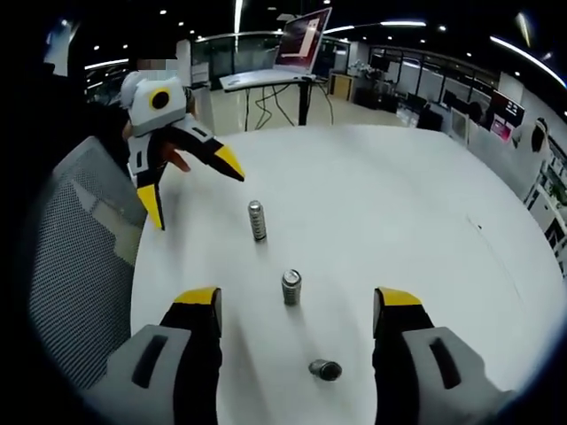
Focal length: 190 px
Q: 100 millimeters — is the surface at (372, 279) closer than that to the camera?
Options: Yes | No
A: No
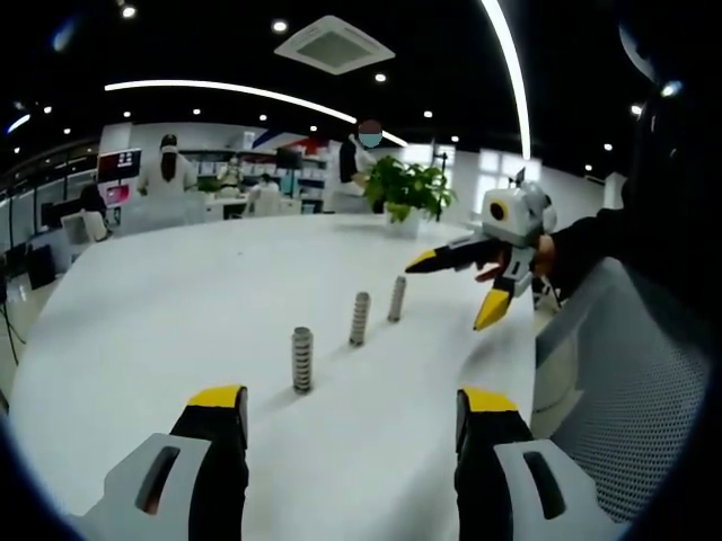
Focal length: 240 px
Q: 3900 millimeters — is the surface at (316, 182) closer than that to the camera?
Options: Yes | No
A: No
